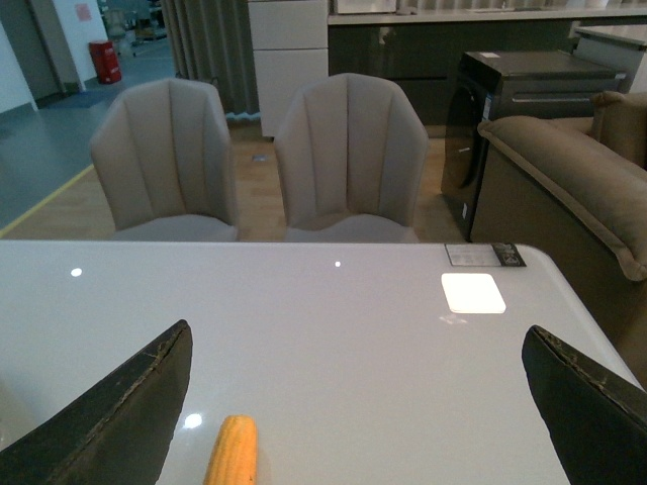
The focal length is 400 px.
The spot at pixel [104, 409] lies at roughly 69 mm from the camera.
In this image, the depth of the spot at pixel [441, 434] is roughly 454 mm.
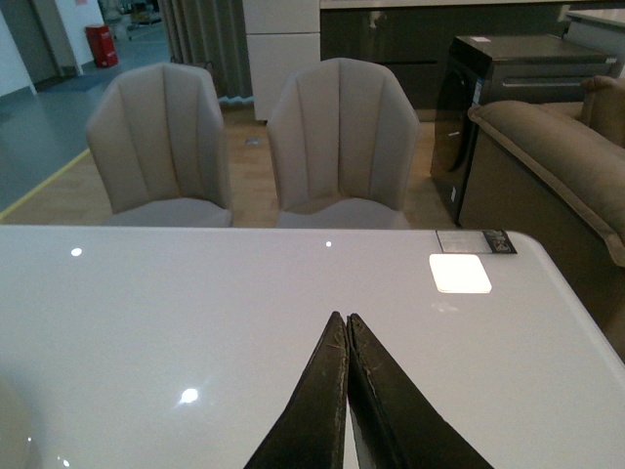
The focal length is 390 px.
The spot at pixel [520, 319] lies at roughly 580 mm from the camera.
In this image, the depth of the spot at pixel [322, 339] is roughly 87 mm.
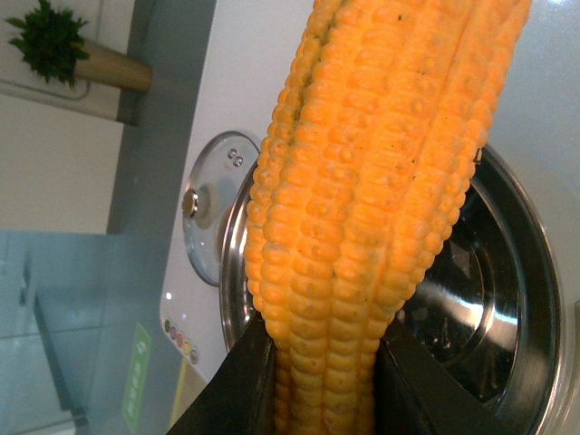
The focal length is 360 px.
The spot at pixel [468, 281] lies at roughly 268 mm from the camera.
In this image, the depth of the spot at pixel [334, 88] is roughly 71 mm.
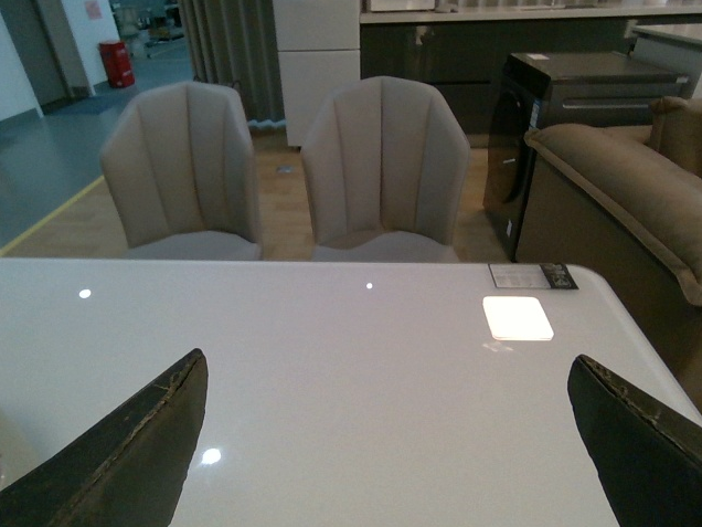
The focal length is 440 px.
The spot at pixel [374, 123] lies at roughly 1106 mm from the camera.
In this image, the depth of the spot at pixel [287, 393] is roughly 540 mm.
